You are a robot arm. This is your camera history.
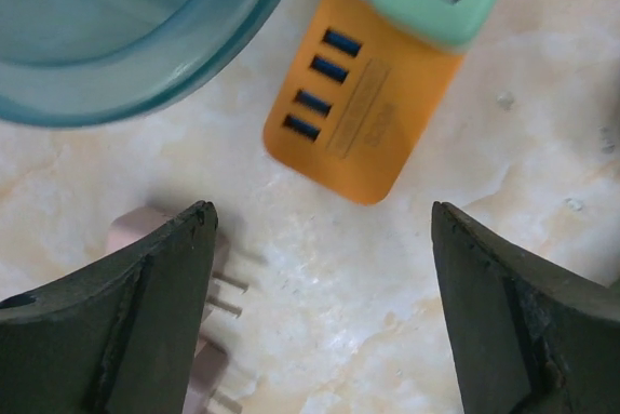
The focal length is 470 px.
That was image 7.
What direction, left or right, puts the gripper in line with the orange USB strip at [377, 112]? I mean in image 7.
right

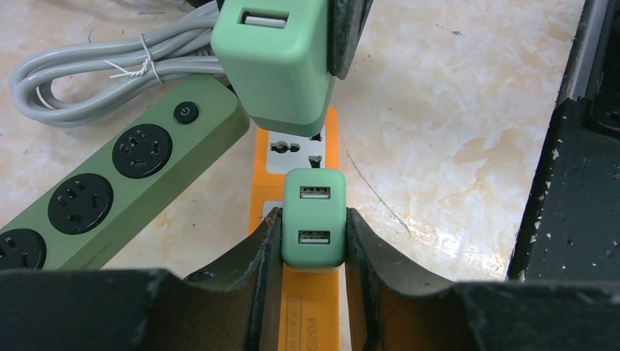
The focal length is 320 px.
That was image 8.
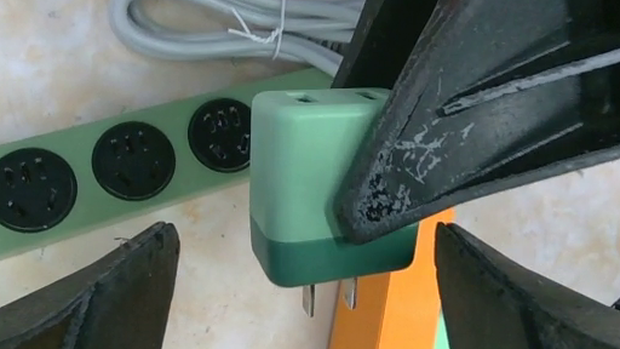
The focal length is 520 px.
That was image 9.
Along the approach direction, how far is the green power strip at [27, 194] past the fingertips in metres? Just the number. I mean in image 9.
0.053

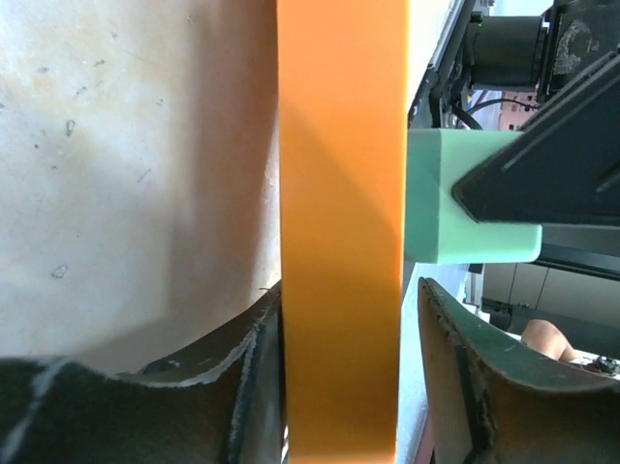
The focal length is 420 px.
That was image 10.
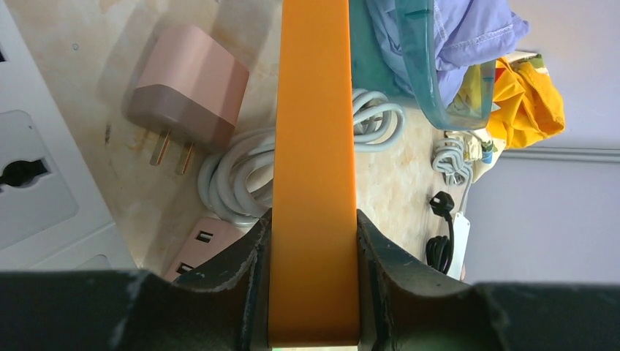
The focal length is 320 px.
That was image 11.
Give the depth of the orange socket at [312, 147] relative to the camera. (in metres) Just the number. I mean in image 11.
0.124

